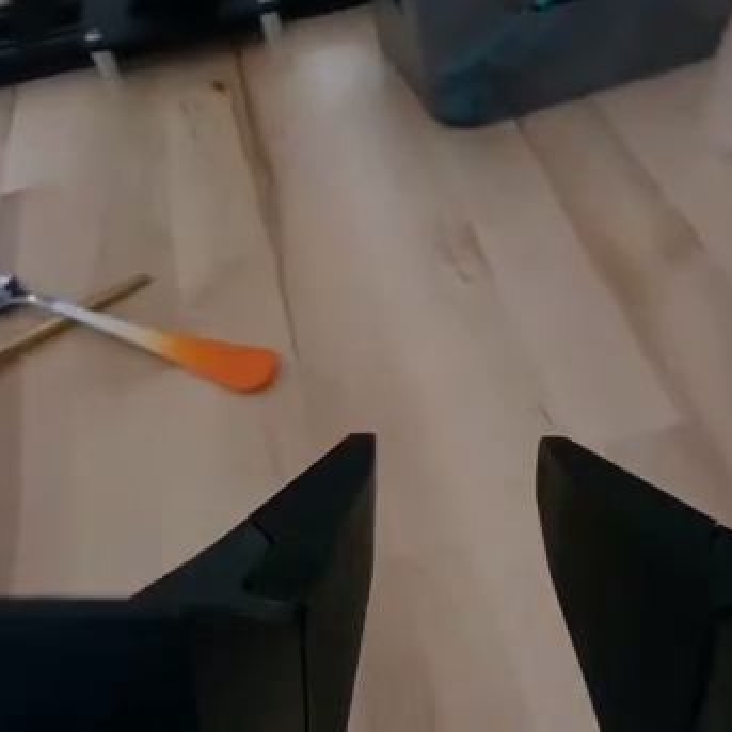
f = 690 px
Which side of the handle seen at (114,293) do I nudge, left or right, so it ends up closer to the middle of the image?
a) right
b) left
b)
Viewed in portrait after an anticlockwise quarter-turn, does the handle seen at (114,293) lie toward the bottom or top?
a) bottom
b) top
a)
